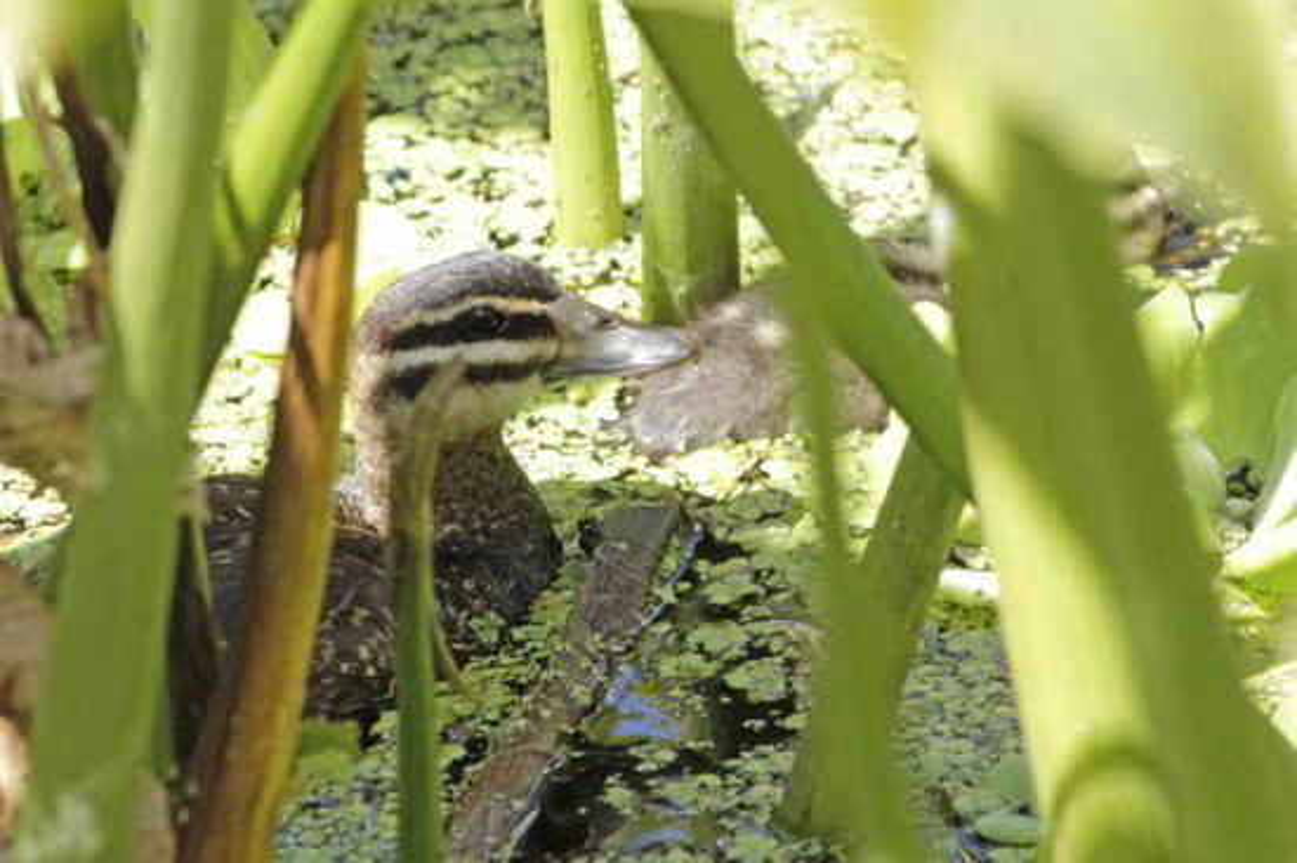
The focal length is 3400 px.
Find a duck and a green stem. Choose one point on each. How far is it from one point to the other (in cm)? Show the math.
Duck: at (769, 373), depth ~ 104.5 cm
Green stem: at (682, 206), depth ~ 104.7 cm
Gap in the image plane ~ 5.8 cm
Depth gap = 104.7 - 104.5 = 0.2 cm
Distance = sqrt(gap in the image plane**2 + depth gap**2) = sqrt(5.8**2 + 0.2**2) = 5.8 cm
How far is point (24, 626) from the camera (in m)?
0.58
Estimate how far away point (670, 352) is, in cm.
103.0
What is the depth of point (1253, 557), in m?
0.91
